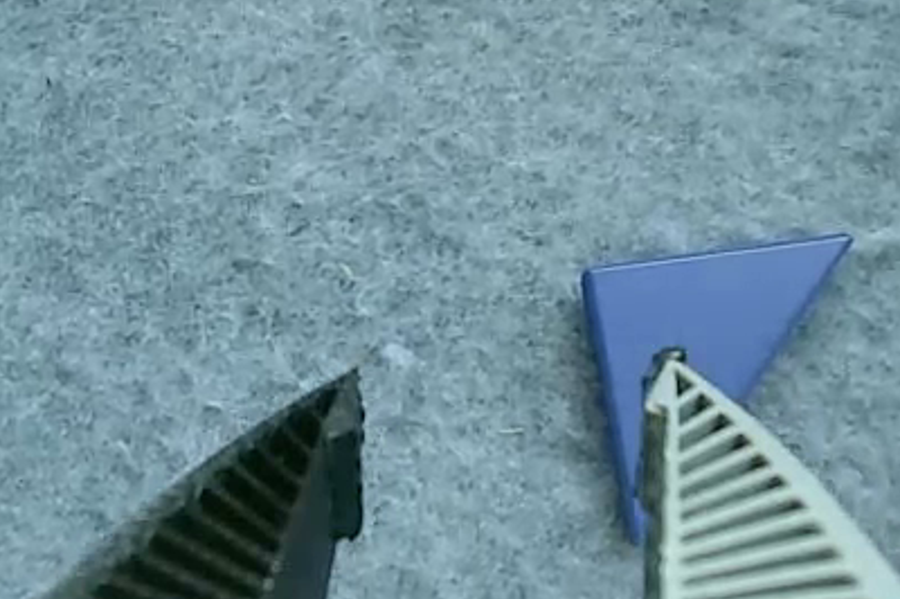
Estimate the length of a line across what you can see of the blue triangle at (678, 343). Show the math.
Actual span: about 3.3 cm
Endpoints: (584, 274), (745, 392)
Apparent span = sqrt((745 - 584)^2 + (392 - 274)^2) = 200 px
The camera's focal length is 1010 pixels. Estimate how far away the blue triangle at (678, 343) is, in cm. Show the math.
Distance = focal length * actual span / apparent span = 1010 * 3.3 / 200 = 16.7 cm
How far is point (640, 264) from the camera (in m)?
0.18
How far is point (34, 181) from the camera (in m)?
0.20
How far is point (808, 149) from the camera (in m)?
0.19
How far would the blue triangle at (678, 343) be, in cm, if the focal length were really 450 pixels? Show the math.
Distance = focal length * actual span / apparent span = 450 * 3.3 / 200 = 7.4 cm
